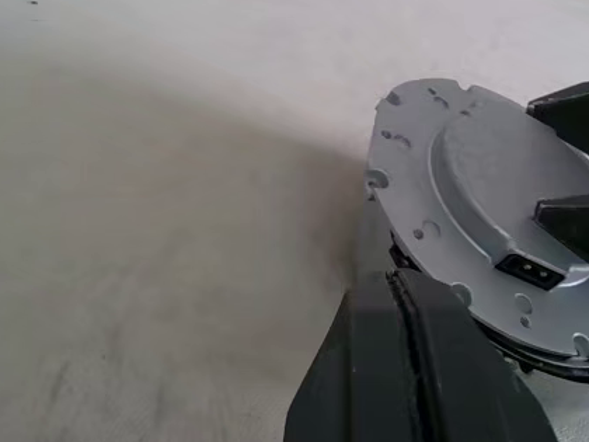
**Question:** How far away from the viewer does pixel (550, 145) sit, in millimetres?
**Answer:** 159 mm

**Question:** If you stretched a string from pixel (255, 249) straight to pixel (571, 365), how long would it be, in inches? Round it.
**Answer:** 3 in

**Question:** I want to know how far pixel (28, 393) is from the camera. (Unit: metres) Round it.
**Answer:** 0.12 m

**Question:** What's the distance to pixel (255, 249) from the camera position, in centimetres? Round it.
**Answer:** 16 cm

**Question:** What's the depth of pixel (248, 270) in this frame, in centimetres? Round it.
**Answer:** 15 cm

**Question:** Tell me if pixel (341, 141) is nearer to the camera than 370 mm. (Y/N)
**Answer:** Y

